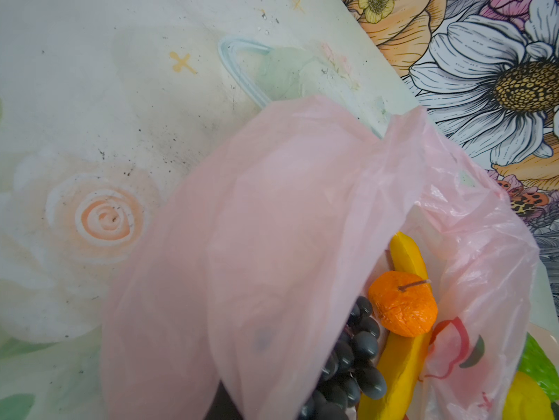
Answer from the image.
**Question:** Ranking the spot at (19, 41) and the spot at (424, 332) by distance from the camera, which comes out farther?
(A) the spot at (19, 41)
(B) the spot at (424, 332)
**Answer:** B

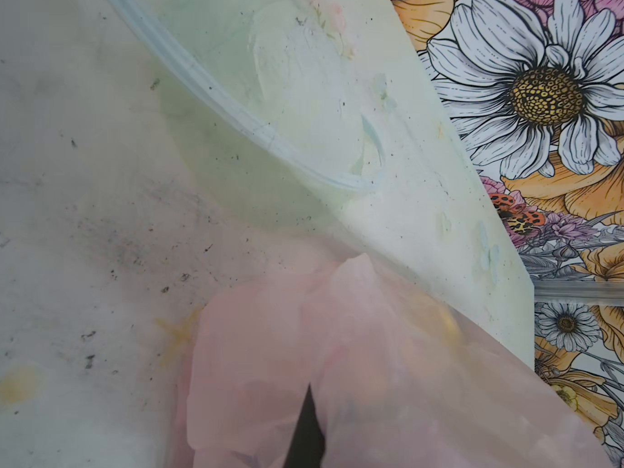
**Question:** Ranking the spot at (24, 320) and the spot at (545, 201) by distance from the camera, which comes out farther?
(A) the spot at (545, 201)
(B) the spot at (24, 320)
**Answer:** A

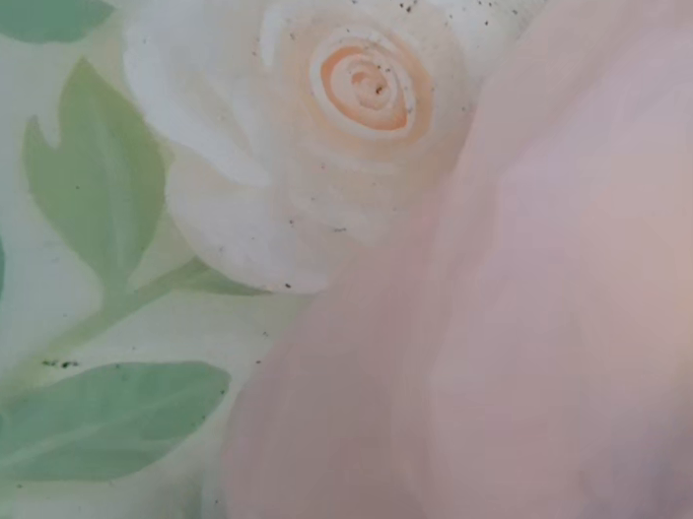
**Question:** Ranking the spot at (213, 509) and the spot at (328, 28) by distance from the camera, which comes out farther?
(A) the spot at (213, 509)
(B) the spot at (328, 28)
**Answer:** B

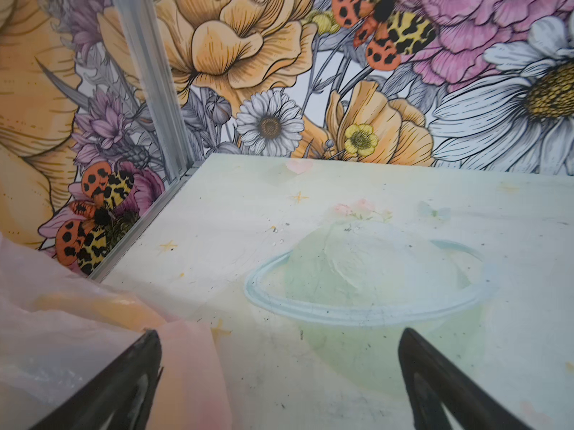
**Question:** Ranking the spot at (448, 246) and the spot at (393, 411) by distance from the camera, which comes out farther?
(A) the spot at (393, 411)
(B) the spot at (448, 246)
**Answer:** B

